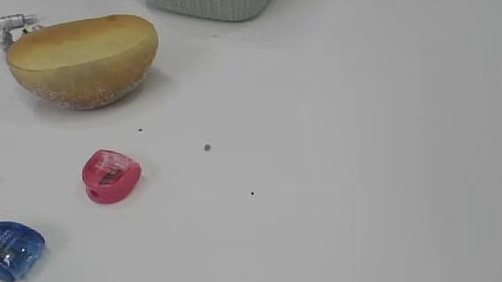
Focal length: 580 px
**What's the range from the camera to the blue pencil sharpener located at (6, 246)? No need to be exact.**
That's 38 cm.

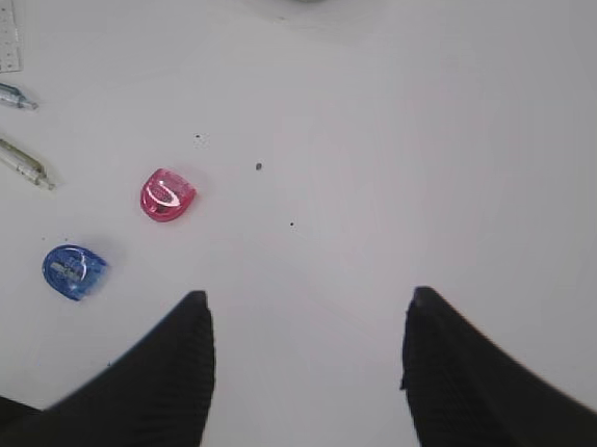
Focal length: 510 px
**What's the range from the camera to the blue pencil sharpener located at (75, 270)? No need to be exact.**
That's 39 cm.

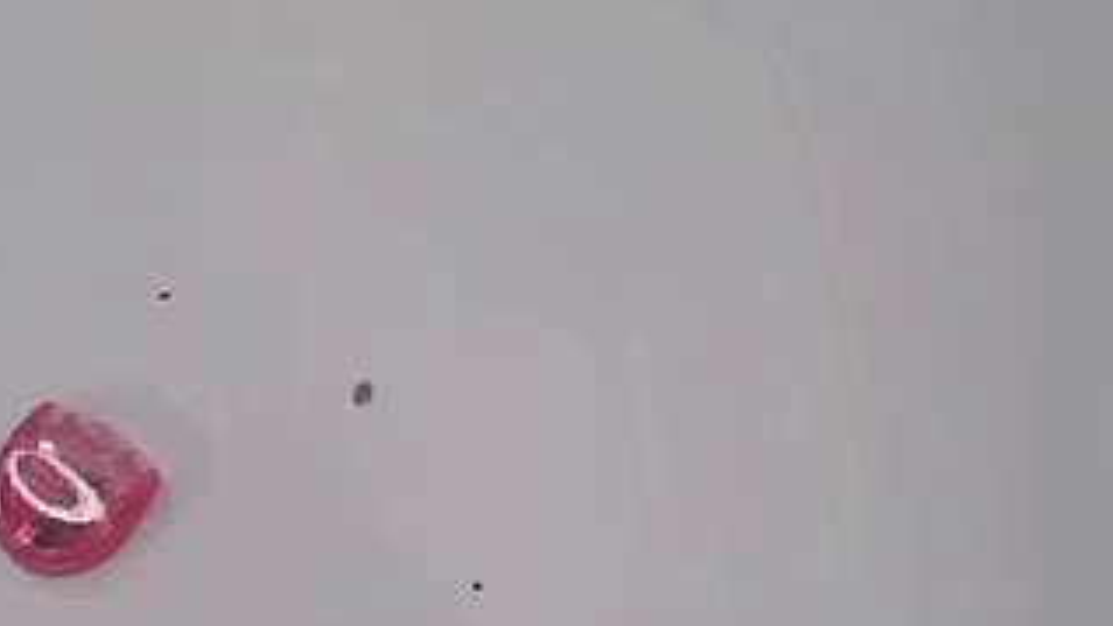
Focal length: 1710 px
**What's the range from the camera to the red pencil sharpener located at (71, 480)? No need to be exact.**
That's 42 cm.

